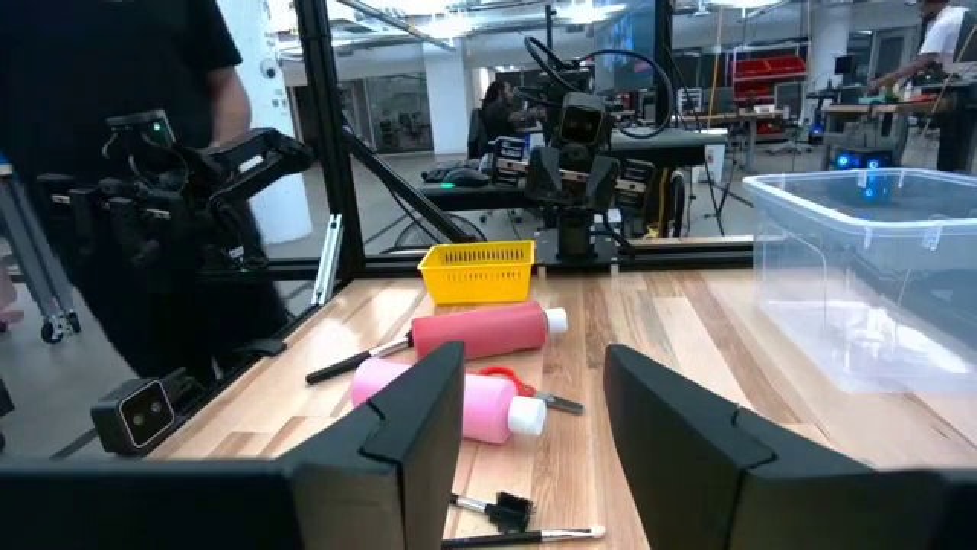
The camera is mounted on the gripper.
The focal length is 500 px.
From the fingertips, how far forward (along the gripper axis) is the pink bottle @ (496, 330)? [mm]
Roughly 359 mm
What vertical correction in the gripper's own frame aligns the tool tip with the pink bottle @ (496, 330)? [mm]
172 mm down
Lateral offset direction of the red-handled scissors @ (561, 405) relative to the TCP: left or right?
Right
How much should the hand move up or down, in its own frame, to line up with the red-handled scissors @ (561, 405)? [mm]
197 mm down
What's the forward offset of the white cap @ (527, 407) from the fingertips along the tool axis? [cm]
Roughly 22.3 cm
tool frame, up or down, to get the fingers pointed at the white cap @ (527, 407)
Down
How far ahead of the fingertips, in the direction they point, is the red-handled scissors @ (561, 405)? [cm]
Roughly 26.5 cm
